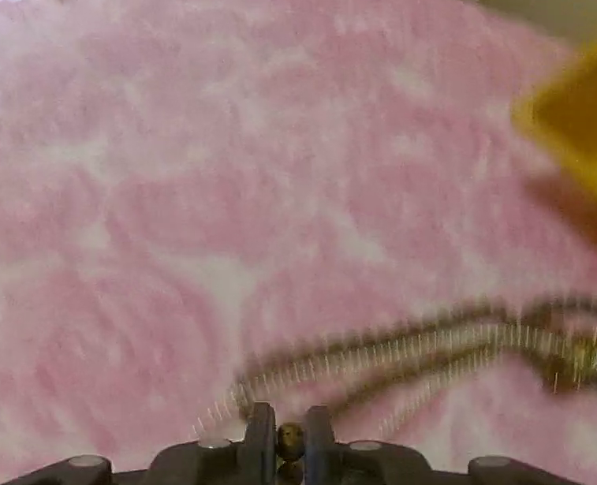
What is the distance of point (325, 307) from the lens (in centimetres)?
28.9

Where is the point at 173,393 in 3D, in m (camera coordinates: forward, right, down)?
(0.248, -0.055, 0.066)

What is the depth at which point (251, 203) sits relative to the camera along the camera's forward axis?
1.219 ft

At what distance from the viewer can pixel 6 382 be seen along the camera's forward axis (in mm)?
253

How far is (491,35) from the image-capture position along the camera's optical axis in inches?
24.42

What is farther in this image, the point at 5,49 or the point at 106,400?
the point at 5,49

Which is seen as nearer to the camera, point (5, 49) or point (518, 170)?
point (518, 170)

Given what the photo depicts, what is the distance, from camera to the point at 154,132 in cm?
47.5

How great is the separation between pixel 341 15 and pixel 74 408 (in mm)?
629

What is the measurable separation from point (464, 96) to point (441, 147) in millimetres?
100

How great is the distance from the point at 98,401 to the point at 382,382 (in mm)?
126

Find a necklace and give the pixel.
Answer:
(435, 344)

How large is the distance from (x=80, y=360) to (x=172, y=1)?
757mm

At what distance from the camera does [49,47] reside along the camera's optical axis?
0.748 metres

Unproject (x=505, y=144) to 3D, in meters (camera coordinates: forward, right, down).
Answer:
(0.414, 0.154, -0.074)

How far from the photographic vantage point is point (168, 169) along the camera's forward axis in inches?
16.55

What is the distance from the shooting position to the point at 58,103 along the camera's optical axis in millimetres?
560

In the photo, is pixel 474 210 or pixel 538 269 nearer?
pixel 538 269
